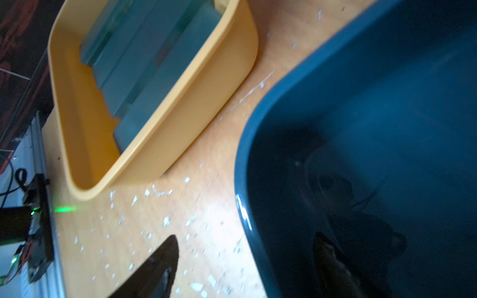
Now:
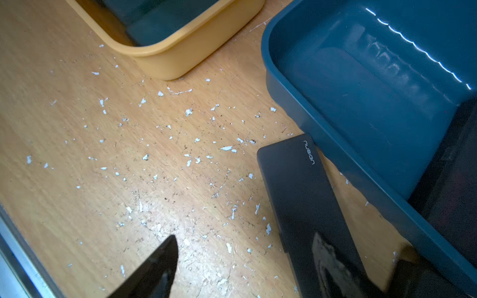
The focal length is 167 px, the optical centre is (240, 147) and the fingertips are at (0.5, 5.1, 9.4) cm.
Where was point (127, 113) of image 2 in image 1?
[124, 211]
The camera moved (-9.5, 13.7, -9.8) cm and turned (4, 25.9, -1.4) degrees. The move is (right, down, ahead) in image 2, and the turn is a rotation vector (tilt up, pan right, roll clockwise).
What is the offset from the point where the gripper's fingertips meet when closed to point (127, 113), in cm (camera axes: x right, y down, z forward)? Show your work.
Match in image 1: (124, 211)
Lens distortion: small
Without the rotation = (124, 211) rotated by (-4, -25.9, 1.4) degrees = (-74, 270)
Parallax in x = -74 - 127 = -201 px
Pixels from centre = -74 - 240 = -314 px
Depth = (focal length * move right - pixels from centre * move ahead) / parallax = (167 * (-9.5) - (-314) * (-9.8)) / (-201) = (-1586.5 - 3077.2) / (-201) = -4663.7 / (-201) = 23.2 cm
Right of the camera ~ -15.7 cm
Down from the camera ~ -4.5 cm
From the fingertips = (right, down, depth) - fingertips = (-15.7, -4.5, 23.2) - (0.5, 5.1, 9.4) = (-16.2, -9.6, 13.8) cm
Between the fingers? no
